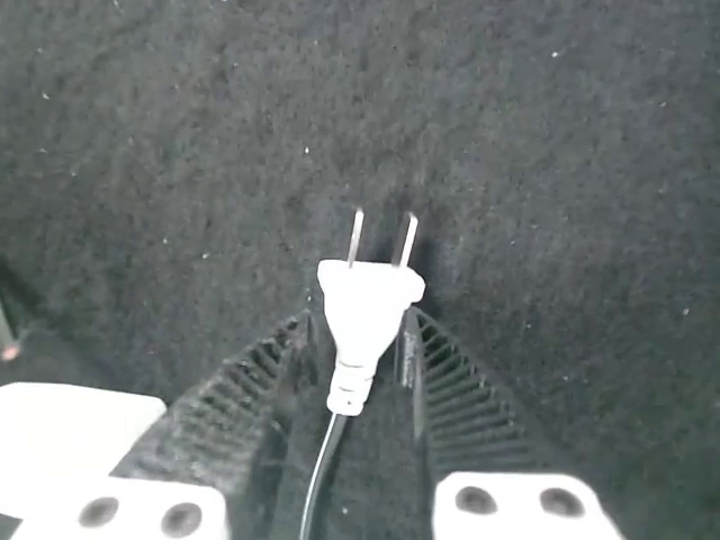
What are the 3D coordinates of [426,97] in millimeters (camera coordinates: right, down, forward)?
(18, -41, 127)

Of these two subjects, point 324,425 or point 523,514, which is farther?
point 324,425

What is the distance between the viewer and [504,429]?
0.289 feet

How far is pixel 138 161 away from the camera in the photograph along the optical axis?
136mm

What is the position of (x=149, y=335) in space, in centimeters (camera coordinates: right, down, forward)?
(-5.6, 2.0, 14.0)

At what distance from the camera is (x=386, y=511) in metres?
0.14

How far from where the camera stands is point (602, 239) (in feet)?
0.41

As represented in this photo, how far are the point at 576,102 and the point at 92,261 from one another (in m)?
0.13

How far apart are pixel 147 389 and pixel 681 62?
0.518 ft

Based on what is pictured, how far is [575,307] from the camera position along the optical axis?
0.412 feet

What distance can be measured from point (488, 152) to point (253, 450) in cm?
8.7

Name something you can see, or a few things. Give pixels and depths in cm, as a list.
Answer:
- white two-prong plug [370, 295]: 11.9 cm

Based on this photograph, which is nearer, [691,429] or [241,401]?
[241,401]

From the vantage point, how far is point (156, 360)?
140mm

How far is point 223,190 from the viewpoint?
134mm

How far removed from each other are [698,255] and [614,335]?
2.7 centimetres

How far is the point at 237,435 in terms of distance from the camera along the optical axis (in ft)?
0.29
